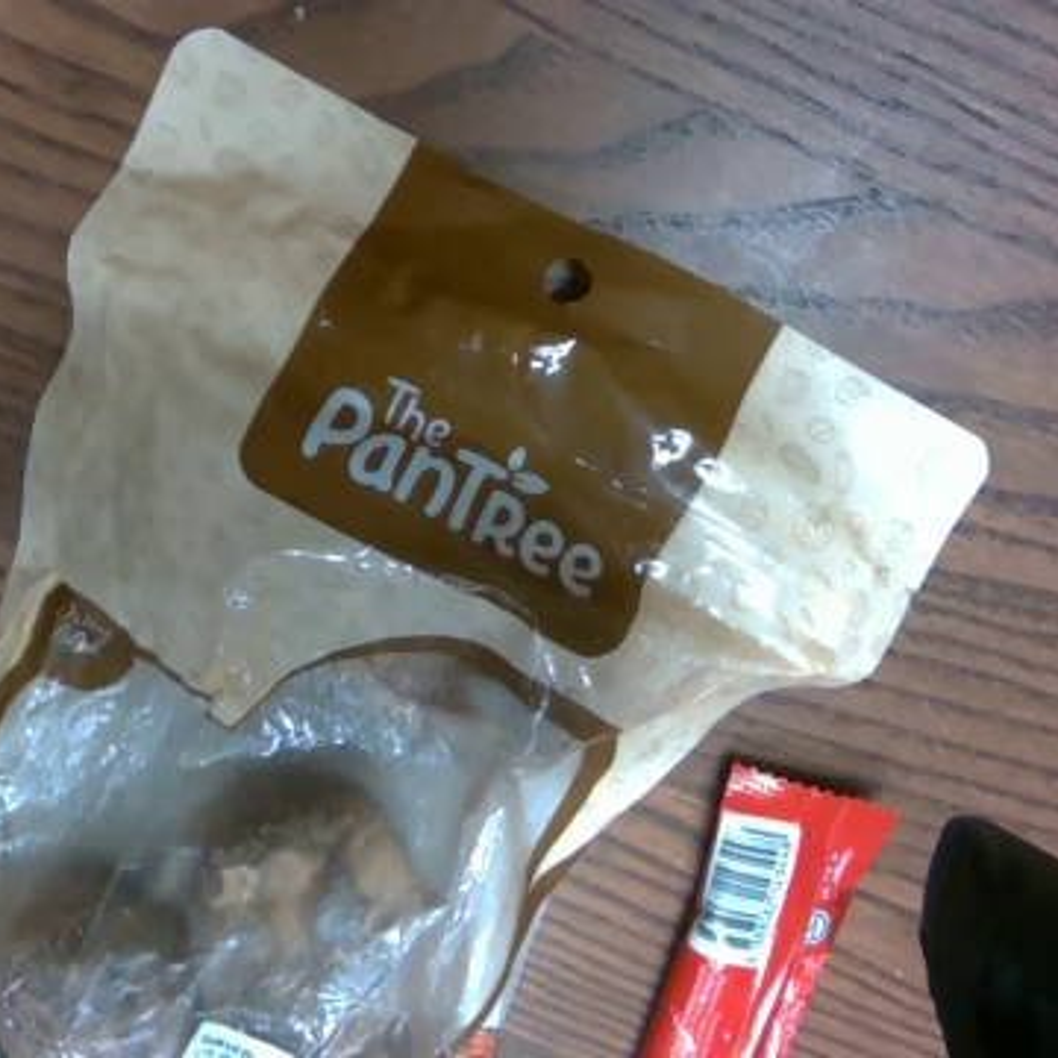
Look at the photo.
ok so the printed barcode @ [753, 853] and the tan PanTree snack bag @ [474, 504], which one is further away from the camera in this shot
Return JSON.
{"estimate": "printed barcode"}
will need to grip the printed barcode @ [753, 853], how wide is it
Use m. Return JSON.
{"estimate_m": 0.015}
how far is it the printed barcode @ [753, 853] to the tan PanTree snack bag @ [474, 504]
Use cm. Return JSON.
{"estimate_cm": 9.6}
